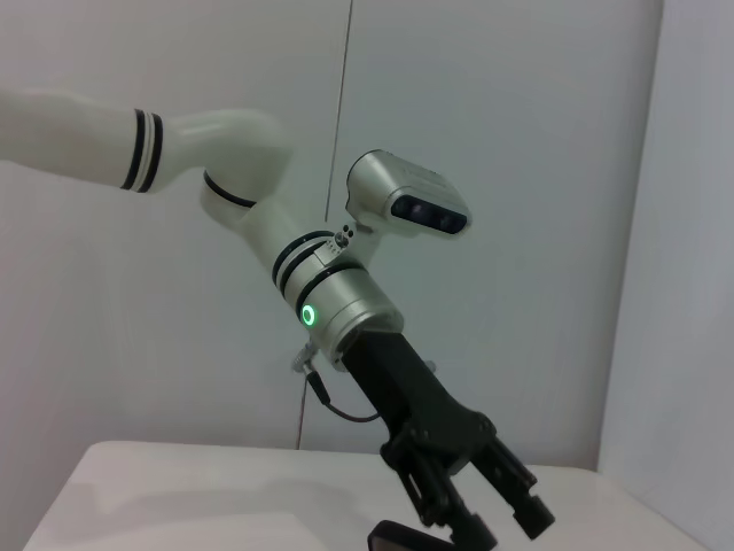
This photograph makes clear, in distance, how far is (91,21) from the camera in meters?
0.651

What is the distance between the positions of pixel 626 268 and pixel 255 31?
46.3 centimetres

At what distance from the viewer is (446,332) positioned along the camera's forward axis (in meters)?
0.755

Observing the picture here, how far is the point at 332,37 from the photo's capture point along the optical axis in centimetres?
69.4

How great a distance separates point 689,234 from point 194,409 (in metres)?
0.522

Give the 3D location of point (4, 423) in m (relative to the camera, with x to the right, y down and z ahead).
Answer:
(-0.361, 0.141, 0.682)

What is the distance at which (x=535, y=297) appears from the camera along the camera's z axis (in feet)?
2.522

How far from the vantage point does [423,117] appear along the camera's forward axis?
2.365 feet

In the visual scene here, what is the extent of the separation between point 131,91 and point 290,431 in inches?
14.74

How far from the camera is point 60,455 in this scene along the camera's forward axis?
0.695m

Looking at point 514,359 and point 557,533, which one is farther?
point 514,359

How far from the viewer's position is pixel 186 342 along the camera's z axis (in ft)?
2.305

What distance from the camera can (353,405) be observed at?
2.450 feet

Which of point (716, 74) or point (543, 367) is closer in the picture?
point (716, 74)

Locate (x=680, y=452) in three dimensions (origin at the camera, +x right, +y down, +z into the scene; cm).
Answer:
(28.9, 16.6, 66.3)

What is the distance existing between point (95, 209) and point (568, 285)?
499 mm

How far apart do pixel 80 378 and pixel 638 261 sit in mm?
587

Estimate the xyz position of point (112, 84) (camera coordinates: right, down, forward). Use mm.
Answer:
(-247, -182, 661)

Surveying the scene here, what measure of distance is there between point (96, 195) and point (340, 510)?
1.219 feet

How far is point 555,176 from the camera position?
756 mm

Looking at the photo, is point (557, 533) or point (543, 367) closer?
point (557, 533)
